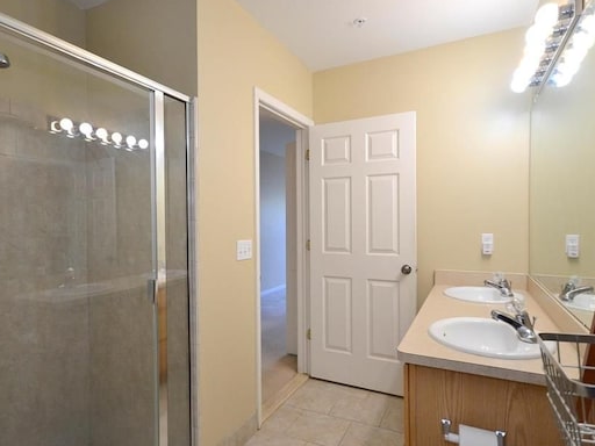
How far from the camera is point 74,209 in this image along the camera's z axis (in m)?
1.85

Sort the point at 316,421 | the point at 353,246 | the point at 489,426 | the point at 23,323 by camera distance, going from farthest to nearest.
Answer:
1. the point at 353,246
2. the point at 316,421
3. the point at 23,323
4. the point at 489,426

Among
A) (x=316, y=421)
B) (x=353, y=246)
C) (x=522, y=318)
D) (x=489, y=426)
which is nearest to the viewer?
(x=489, y=426)

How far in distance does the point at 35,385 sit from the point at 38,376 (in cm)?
4

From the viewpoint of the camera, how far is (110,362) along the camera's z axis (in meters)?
1.80

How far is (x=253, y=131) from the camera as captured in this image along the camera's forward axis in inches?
81.4

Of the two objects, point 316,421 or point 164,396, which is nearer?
point 164,396

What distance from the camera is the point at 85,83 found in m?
1.62

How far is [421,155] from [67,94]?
2231 mm

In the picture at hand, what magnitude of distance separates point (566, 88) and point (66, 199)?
2489 millimetres

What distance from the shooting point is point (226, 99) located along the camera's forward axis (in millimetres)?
1849

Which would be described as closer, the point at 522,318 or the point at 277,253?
the point at 522,318

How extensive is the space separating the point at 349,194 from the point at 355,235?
1.01 feet

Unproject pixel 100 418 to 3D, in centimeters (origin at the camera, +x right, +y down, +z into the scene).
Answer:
(-110, 109, 182)

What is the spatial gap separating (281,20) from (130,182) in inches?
53.0

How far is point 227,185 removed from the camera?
1864mm

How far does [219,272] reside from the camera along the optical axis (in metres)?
1.79

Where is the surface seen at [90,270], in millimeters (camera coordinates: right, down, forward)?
(-1185, 268, 1877)

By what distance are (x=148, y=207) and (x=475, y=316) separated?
1.65m

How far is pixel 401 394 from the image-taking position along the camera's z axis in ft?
7.94

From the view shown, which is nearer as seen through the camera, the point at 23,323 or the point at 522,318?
the point at 522,318

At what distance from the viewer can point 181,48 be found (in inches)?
66.0

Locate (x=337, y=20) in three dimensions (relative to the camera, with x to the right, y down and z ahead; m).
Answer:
(0.24, -1.24, 2.13)
